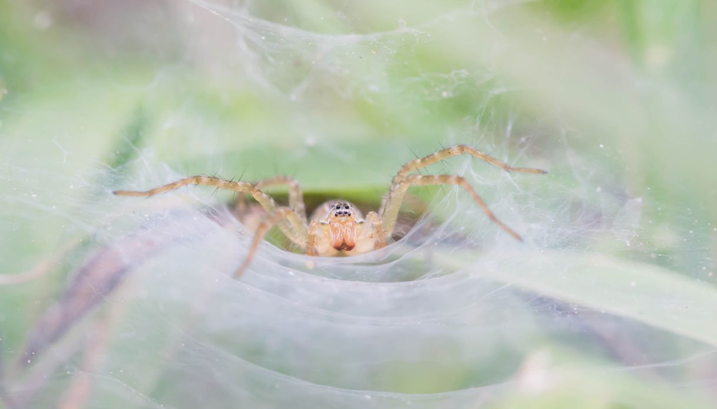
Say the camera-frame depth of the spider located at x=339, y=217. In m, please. around 0.049 metres
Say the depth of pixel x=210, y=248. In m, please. around 0.041 metres
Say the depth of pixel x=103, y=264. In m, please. around 0.040 metres
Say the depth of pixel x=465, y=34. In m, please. around 0.045 metres
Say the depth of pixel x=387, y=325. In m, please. around 0.040 metres
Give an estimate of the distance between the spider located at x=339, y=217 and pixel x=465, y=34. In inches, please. around 0.6 inches
